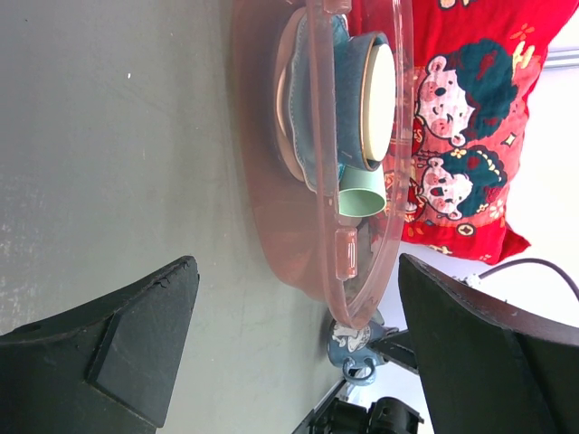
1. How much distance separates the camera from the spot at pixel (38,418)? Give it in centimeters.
6.4 centimeters
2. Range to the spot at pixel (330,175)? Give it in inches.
10.0 inches
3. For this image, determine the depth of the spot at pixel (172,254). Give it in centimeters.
26.0 centimeters
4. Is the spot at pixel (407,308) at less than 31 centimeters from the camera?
yep
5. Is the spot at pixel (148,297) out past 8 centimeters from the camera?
yep
